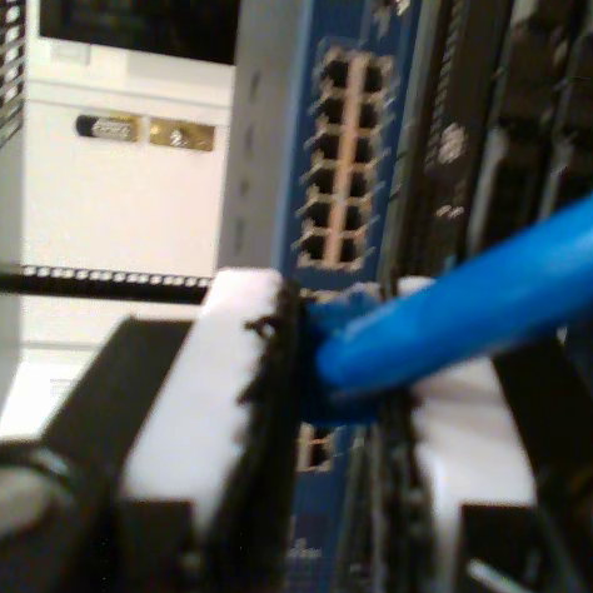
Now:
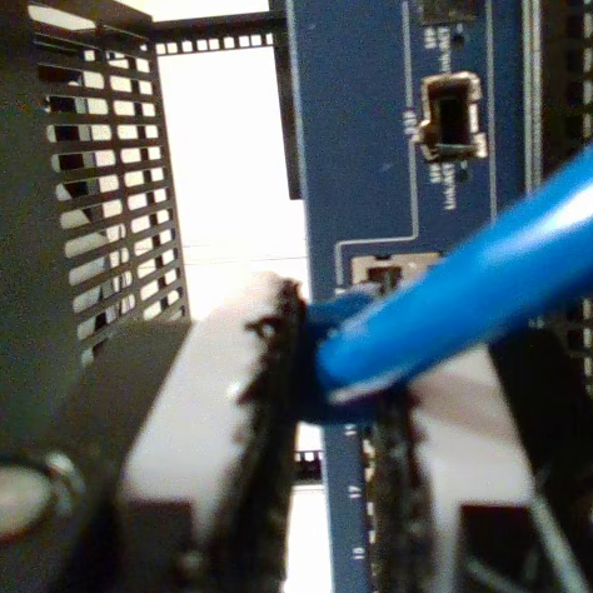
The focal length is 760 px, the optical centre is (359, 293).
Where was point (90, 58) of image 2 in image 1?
out of view
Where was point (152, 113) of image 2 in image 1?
out of view
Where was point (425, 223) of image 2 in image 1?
[374, 33]
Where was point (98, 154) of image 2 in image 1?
out of view
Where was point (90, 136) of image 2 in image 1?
out of view
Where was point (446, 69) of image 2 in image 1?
out of view
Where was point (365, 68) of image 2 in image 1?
out of view
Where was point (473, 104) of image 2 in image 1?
out of view
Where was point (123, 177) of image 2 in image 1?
out of view
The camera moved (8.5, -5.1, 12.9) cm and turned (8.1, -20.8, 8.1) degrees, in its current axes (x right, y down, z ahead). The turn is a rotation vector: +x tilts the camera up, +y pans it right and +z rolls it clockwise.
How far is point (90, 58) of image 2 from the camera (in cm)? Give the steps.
Match in image 1: out of view, so can't triangulate
Estimated depth: about 42.8 cm
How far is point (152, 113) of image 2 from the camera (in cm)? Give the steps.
Match in image 1: out of view, so can't triangulate
Estimated depth: about 51.3 cm
